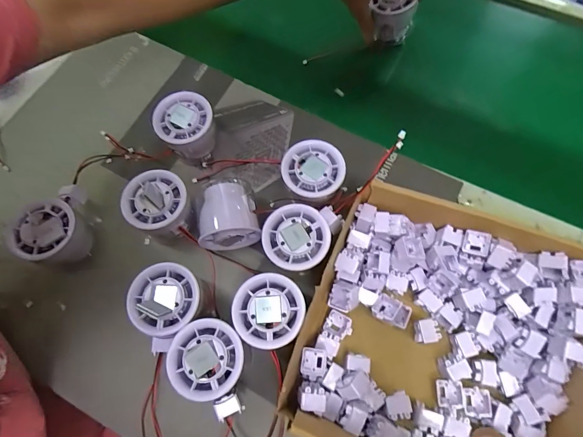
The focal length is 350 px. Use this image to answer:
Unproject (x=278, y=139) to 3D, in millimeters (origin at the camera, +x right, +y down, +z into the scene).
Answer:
(-15, -90, 405)

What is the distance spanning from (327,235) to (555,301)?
0.191 meters

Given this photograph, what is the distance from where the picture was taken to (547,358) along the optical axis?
281 millimetres

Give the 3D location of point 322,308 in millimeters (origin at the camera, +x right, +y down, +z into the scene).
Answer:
(28, 83, 324)

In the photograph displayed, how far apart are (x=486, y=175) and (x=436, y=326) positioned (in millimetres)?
261

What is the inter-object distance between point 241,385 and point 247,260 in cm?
11.4

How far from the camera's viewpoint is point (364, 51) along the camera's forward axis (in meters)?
0.485

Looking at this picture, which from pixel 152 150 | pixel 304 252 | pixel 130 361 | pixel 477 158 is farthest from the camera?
pixel 477 158

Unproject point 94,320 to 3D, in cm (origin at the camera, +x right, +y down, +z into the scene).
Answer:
(-19.0, 9.9, 34.2)

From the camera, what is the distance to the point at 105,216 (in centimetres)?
37.8

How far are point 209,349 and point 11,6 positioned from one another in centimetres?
27.7

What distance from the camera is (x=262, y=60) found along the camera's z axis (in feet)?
1.722

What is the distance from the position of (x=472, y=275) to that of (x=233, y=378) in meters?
0.226

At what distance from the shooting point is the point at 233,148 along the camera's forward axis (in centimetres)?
40.4

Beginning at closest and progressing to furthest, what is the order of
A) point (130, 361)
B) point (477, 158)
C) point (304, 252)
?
point (304, 252) → point (130, 361) → point (477, 158)

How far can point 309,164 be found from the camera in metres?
0.333

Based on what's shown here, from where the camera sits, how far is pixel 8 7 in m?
0.241

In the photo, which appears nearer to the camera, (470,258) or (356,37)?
(470,258)

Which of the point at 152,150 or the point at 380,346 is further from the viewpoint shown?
the point at 152,150

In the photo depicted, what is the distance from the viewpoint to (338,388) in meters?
0.289

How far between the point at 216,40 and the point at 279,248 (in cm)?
35.6

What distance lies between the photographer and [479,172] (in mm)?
475

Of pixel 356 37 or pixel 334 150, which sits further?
pixel 356 37
